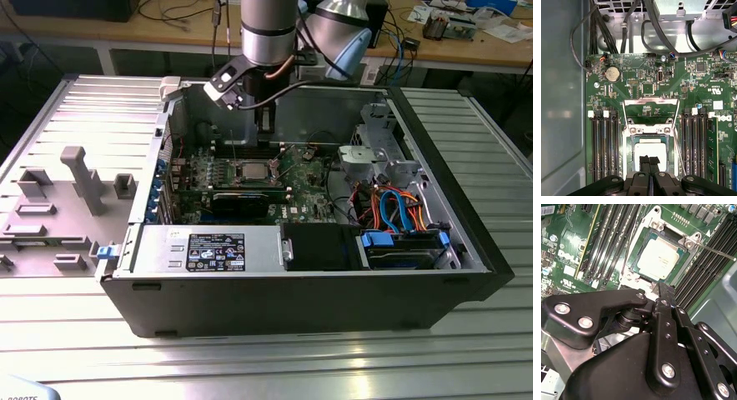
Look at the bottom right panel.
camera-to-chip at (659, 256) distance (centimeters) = 20
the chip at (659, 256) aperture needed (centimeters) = 4
